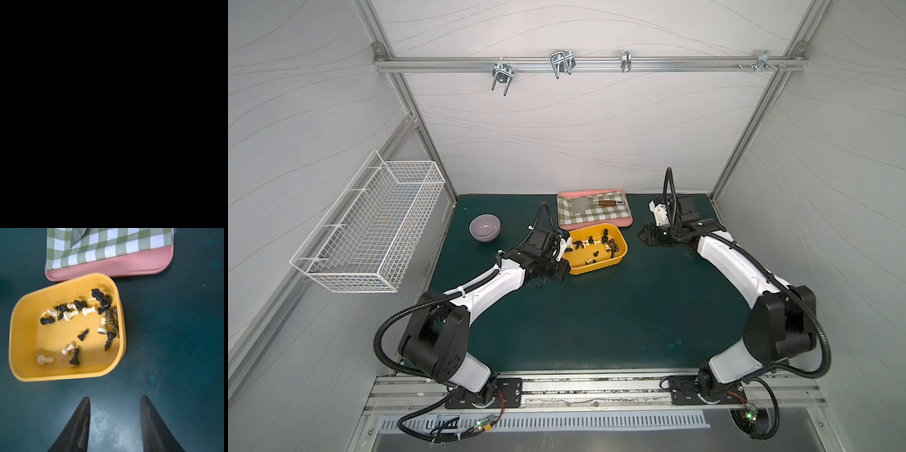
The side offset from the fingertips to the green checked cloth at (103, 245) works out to 2 cm left.
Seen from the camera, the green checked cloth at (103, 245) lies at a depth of 31 cm.
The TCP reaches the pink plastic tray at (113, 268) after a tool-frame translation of 0 cm right, 6 cm up and 26 cm forward.
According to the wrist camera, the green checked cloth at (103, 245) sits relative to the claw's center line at 10 cm up.
